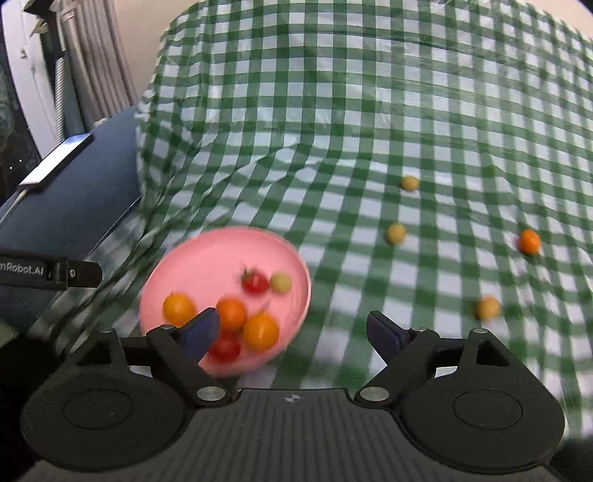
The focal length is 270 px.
How far apart are the point at (284, 93) and the pink plate at (222, 256) in real space, point to point? Tell me briefly.
Answer: I get 38.6 cm.
how far between the green checked cloth at (334, 111) and the point at (368, 23)
Tell me briefly.
Answer: I get 22.5 cm.
How far away from the viewer does the point at (411, 223) sit? Tell me briefly.
Answer: I'd say 38.1 cm.
Please tell me the depth of the point at (368, 23) as seen from the camera. Tell me briefly.
Answer: Approximately 42.4 cm.
Does the point at (136, 259) sit beyond the 20 cm mark from the camera? (Y/N)
Answer: Y
How far does the camera sit from the orange fruit at (529, 242)? Tell me briefly.
Answer: Its depth is about 30.1 cm.
Is it more than 70 cm from the camera to the pink plate at (222, 256)? (Y/N)
Answer: N
